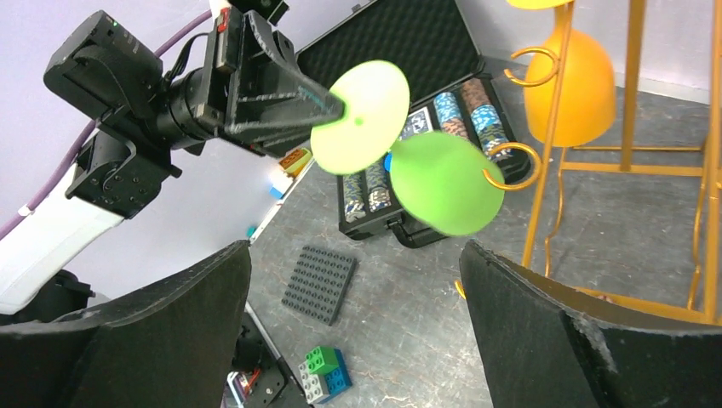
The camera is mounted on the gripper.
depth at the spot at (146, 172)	332 millimeters
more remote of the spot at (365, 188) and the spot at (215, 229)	The spot at (215, 229)
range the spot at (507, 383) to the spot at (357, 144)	158 millimeters
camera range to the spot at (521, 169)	543 millimeters
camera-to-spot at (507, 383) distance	103 millimeters
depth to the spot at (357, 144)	226 millimeters
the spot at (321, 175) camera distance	843 millimeters
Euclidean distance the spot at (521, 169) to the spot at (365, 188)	263 millimeters
